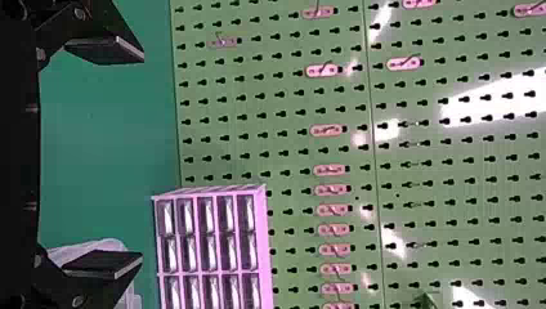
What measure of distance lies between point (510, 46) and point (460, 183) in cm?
34.8

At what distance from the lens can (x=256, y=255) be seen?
0.56 meters

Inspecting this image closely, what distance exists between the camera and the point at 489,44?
66.6cm

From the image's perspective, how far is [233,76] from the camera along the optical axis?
0.72 m

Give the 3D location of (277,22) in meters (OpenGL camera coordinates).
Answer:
(0.013, 0.342, -0.707)

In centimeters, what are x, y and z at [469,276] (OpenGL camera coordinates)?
(48.3, -29.4, -67.4)

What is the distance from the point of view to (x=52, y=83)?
0.36 m

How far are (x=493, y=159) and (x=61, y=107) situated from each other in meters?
0.88

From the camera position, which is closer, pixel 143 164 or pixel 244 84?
pixel 143 164

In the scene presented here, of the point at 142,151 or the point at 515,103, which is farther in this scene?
the point at 515,103

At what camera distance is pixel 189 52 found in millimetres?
726

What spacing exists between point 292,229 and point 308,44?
479 millimetres

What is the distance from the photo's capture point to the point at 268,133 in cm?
71.0

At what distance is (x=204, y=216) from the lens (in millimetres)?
566

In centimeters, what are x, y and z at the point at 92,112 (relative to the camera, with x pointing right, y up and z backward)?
(-28.0, 6.8, -42.9)

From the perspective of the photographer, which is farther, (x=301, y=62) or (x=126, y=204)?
(x=301, y=62)

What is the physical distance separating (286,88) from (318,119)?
113 millimetres

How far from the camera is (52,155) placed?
353 millimetres

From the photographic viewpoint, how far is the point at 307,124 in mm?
703

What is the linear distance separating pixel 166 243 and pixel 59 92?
0.34m

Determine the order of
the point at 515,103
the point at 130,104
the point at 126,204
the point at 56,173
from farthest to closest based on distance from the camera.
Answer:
the point at 515,103, the point at 130,104, the point at 126,204, the point at 56,173

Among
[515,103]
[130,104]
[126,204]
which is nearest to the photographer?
[126,204]

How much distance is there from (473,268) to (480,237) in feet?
0.26
